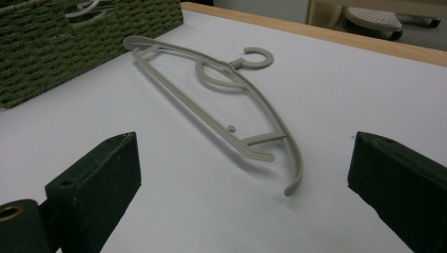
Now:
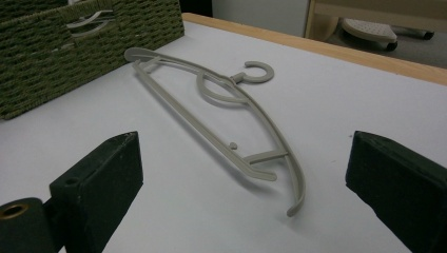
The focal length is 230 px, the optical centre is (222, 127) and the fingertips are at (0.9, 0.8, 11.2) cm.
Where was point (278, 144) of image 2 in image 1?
[276, 127]
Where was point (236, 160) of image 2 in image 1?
[234, 142]
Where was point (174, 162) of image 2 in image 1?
[173, 147]
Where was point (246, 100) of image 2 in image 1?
[245, 85]
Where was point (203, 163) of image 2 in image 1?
[202, 147]
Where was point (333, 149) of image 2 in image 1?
[332, 131]
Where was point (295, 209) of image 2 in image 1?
[292, 188]
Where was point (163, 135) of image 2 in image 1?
[162, 121]
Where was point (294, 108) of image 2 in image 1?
[293, 91]
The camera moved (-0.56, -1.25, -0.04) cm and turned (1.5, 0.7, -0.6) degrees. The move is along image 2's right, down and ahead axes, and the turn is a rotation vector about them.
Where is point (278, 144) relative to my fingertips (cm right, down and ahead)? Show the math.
Same point in image 1: (276, 127)
Lens distortion: small, but the shift is too small to rely on once the turn is undone
Estimated depth ≈ 26.3 cm
Right of the camera = (x - centre x) × depth / focal length = (278 - 222) × 26.3 / 230 = 6.4 cm
Down from the camera = (y - centre y) × depth / focal length = (144 - 127) × 26.3 / 230 = 1.9 cm
Offset = (right, down, depth) - fingertips = (6.4, 1.9, 26.3) - (0.9, 0.8, 11.2) = (5.5, 1.1, 15.1) cm
Between the fingers? no
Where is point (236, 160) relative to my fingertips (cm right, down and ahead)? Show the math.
Same point in image 1: (234, 142)
Lens distortion: small
With the camera's turn undone = (234, 142) rotated by (-1.5, -0.7, 0.6) degrees = (231, 148)
Disparity in y = 148 - 160 = -12 px
Pixels from centre = 148 - 127 = 21 px
Depth = (focal length × move down - pixels from centre × move ahead) / disparity = (230 × (-1.25) - 21 × (-0.04)) / (-12) = (-287.5 - (-0.84)) / (-12) = -286.66 / (-12) = 23.9 cm
Right of the camera = (x - centre x) × depth / focal length = (236 - 222) × 23.9 / 230 = 1.5 cm
Down from the camera = (y - centre y) × depth / focal length = (160 - 127) × 23.9 / 230 = 3.4 cm
Offset = (right, down, depth) - fingertips = (1.5, 3.4, 23.9) - (0.9, 0.8, 11.2) = (0.6, 2.6, 12.7) cm
Between the fingers? no
